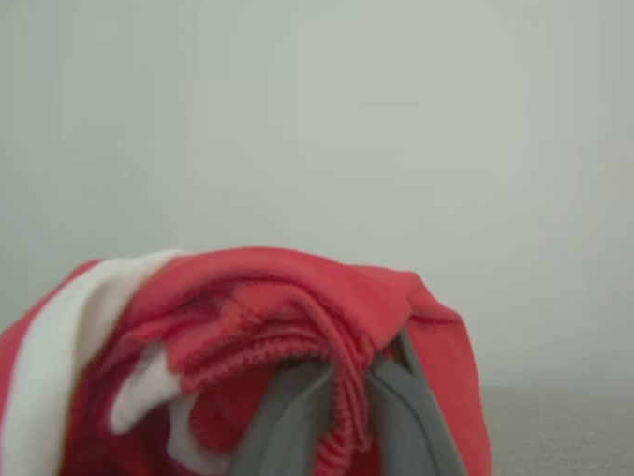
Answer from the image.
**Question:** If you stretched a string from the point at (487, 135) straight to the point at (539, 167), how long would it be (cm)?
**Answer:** ~8.6 centimetres

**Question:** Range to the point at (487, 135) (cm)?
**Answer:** Its depth is about 61.4 centimetres.

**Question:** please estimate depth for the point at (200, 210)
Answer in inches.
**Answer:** About 28.1 inches from the camera.

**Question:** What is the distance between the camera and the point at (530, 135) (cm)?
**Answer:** 60.4 centimetres or so.

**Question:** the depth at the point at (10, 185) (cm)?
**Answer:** Approximately 75.2 centimetres.

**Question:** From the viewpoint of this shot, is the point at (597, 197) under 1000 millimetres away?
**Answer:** yep

